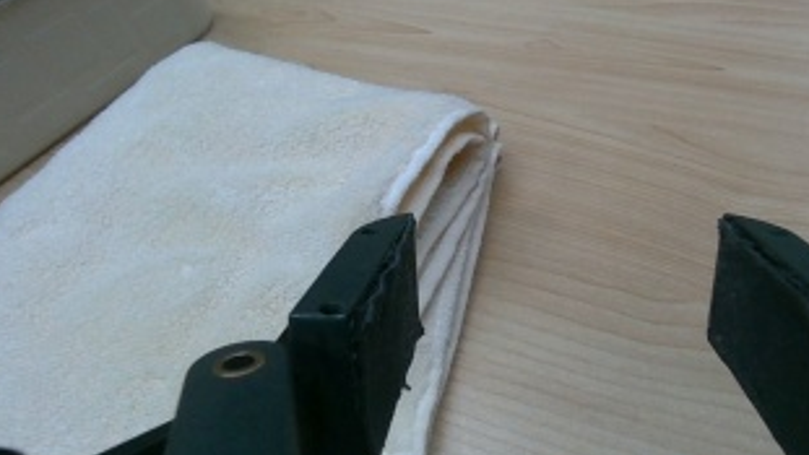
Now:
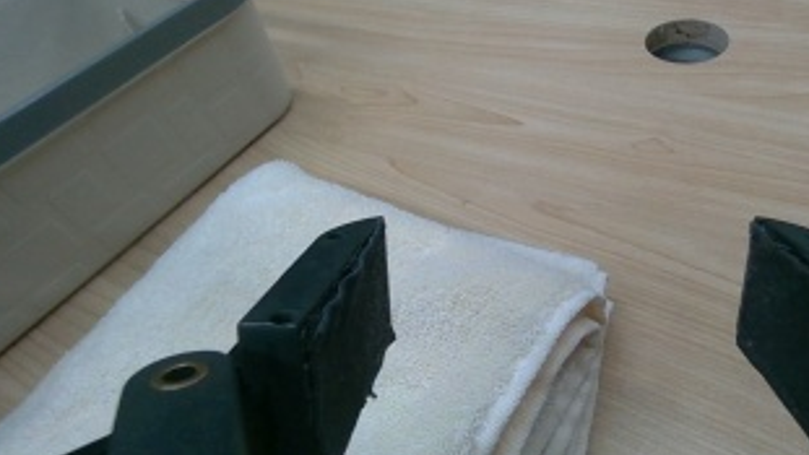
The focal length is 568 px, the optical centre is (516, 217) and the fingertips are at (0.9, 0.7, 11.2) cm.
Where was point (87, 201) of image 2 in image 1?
[12, 89]
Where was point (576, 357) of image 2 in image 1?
[464, 159]
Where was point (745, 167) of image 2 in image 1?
[618, 57]
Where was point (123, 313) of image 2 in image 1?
[65, 156]
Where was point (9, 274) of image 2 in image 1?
out of view
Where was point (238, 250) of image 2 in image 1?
[172, 103]
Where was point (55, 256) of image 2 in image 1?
out of view
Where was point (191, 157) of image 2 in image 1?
[115, 61]
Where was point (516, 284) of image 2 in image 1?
[415, 102]
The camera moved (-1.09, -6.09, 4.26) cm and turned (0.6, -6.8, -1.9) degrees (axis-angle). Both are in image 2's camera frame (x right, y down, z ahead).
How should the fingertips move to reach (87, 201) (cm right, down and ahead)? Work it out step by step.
In image 1: (12, 89)
Lens distortion: small
Without the rotation = (12, 89) rotated by (-0.6, 6.8, 1.9) degrees = (126, 92)
Disparity in y = 92 - 201 = -109 px
Pixels from centre = 92 - 217 = -125 px
Depth = (focal length * move down - pixels from centre * move ahead) / disparity = (568 * (-6.09) - (-125) * 4.26) / (-109) = (-3459.12 - (-532.5)) / (-109) = -2926.62 / (-109) = 26.8 cm
Right of the camera ~ -20.5 cm
Down from the camera ~ -0.8 cm
From the fingertips = (right, down, depth) - fingertips = (-20.5, -0.8, 26.8) - (0.9, 0.7, 11.2) = (-21.4, -1.5, 15.6) cm
Between the fingers? no
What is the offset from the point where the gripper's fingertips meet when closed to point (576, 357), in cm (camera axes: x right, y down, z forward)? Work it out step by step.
In image 1: (464, 159)
Lens distortion: small
Without the rotation = (464, 159) rotated by (-0.6, 6.8, 1.9) degrees = (533, 165)
Disparity in y = 165 - 357 = -192 px
Pixels from centre = 165 - 217 = -52 px
Depth = (focal length * move down - pixels from centre * move ahead) / disparity = (568 * (-6.09) - (-52) * 4.26) / (-192) = (-3459.12 - (-221.52)) / (-192) = -3237.6 / (-192) = 16.9 cm
Right of the camera = (x - centre x) * depth / focal length = (576 - 516) * 16.9 / 568 = 1.8 cm
Down from the camera = (y - centre y) * depth / focal length = (357 - 217) * 16.9 / 568 = 4.2 cm
From the fingertips = (right, down, depth) - fingertips = (1.8, 4.2, 16.9) - (0.9, 0.7, 11.2) = (0.9, 3.5, 5.7) cm
Between the fingers? no
